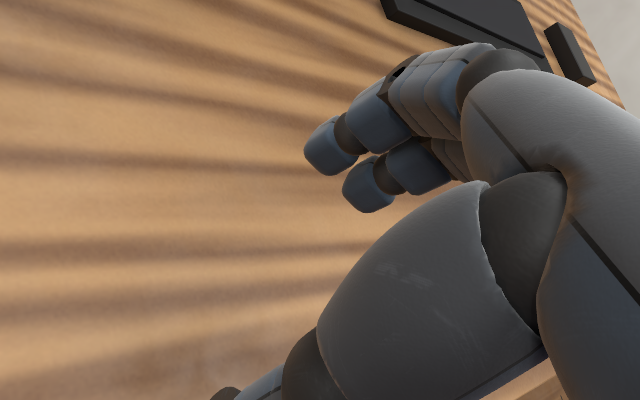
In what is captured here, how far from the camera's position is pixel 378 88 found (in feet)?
0.516

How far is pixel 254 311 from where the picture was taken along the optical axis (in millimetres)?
321

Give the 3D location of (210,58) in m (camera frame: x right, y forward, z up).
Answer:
(-0.077, 0.383, 0.100)

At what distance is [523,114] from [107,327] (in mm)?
231

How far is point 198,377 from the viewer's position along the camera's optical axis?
28.0 centimetres

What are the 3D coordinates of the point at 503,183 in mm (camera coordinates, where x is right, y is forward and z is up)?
(26, 76, 2)

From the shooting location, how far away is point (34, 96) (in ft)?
0.924

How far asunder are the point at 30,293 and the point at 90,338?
3.3 cm

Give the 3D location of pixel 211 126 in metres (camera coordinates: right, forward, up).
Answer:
(-0.071, 0.357, 0.048)

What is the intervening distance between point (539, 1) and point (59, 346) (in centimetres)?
114.8

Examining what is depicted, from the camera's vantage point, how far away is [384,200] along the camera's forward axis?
0.180 meters

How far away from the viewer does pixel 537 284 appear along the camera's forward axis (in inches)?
2.65

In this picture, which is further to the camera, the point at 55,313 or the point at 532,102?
the point at 55,313

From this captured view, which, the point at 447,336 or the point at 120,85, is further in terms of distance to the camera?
the point at 120,85

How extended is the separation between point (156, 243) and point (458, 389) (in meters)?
0.245

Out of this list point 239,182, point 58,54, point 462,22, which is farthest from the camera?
point 462,22

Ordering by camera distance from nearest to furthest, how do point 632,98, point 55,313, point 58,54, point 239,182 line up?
point 55,313 → point 58,54 → point 239,182 → point 632,98

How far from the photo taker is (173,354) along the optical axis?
0.276 metres

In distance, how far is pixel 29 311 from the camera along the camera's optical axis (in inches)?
9.41

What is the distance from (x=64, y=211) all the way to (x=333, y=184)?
0.205 meters

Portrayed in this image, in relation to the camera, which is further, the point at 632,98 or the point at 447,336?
the point at 632,98

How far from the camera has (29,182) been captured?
262 millimetres

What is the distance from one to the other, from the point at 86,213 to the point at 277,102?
0.182 meters
